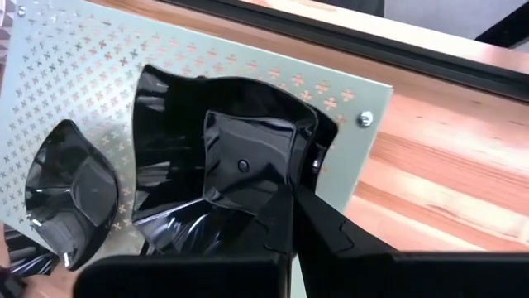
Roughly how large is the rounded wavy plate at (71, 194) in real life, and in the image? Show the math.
Actual span: about 7.9 cm
Opposite edges: (35, 157), (106, 236)
Span in pixels = sqrt((106 - 35)^2 + (236 - 157)^2) = 106 px
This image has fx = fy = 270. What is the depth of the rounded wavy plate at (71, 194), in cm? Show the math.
Depth = focal length * actual span / span in pixels = 270 * 7.9 / 106 = 20.1 cm
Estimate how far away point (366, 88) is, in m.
0.156
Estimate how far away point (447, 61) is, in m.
0.254
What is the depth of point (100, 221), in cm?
19.2
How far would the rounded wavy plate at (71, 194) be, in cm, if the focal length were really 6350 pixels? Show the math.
Depth = focal length * actual span / span in pixels = 6350 * 7.9 / 106 = 473.3 cm
